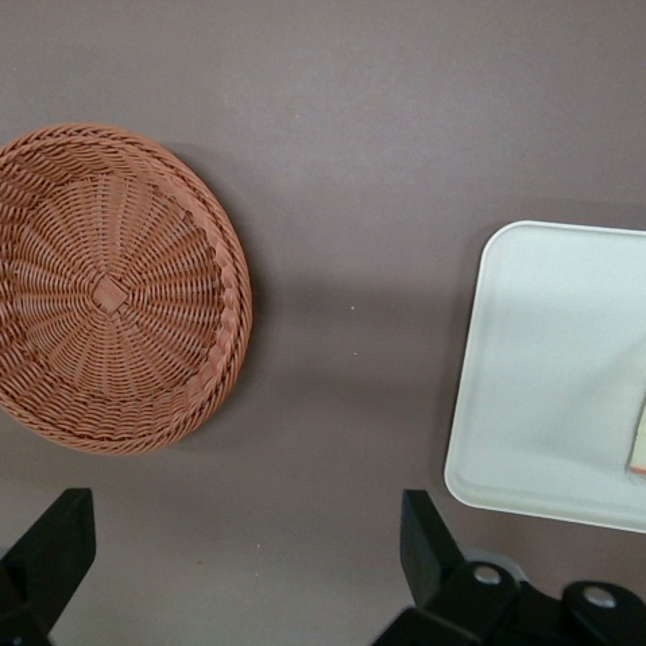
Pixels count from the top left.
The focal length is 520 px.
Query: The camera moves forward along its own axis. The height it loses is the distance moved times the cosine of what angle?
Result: ~14 deg
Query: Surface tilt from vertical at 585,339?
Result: ~90 deg
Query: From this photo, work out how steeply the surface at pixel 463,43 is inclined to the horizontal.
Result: ~0 deg
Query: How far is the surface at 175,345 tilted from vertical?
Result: ~83 deg
